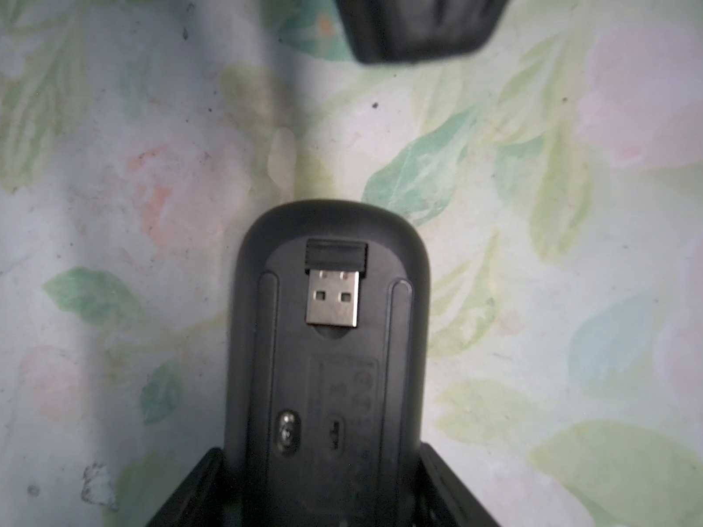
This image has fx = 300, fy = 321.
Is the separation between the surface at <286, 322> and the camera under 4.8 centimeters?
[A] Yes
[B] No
[B] No
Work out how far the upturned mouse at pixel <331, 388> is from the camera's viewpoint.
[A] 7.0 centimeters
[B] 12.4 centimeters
[A] 7.0 centimeters
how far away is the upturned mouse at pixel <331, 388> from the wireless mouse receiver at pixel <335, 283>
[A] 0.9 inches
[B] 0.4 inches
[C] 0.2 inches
[A] 0.9 inches
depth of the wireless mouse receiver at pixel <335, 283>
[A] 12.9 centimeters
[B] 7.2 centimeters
[B] 7.2 centimeters
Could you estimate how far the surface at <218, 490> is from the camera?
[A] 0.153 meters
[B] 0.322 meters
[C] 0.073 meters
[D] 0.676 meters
[C] 0.073 meters
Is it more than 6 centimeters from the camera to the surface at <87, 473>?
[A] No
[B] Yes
[B] Yes
